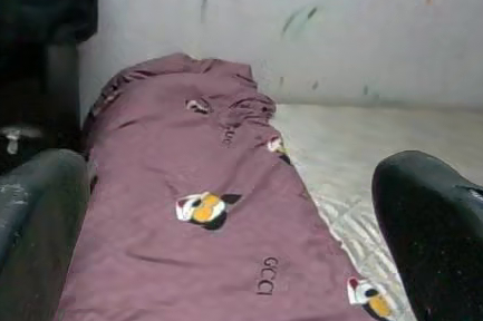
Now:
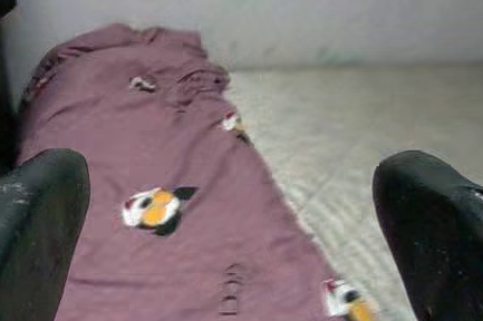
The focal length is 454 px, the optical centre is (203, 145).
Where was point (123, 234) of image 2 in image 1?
[176, 226]
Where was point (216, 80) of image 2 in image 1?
[264, 109]
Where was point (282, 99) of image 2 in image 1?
[323, 130]
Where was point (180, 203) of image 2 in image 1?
[225, 206]
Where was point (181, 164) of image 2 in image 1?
[228, 175]
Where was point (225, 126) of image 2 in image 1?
[269, 147]
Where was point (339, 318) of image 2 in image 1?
[359, 306]
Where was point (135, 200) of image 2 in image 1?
[187, 200]
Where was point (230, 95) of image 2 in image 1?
[275, 122]
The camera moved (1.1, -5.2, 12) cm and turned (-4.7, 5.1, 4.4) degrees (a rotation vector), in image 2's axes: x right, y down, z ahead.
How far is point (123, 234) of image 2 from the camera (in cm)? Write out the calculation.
In image 1: (176, 226)
Lens distortion: small
Without the rotation = (176, 226) rotated by (4.7, -5.1, -4.4) degrees = (141, 192)
Shift in y = 192 − 234 = -42 px
Pixels from centre = 192 − 145 = 47 px
Depth = (focal length × move down − pixels from centre × move ahead) ÷ shift = (454 × (-5.2) − 47 × 12) ÷ (-42) = (-2360.8 − 564) ÷ (-42) = -2924.8 ÷ (-42) = 69.6 cm
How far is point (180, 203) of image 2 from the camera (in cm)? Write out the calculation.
In image 1: (225, 206)
Lens distortion: small
Without the rotation = (225, 206) rotated by (4.7, -5.1, -4.4) degrees = (188, 168)
Shift in y = 168 − 203 = -35 px
Pixels from centre = 168 − 145 = 23 px
Depth = (focal length × move down − pixels from centre × move ahead) ÷ shift = (454 × (-5.2) − 23 × 12) ÷ (-35) = (-2360.8 − 276) ÷ (-35) = -2636.8 ÷ (-35) = 75.3 cm
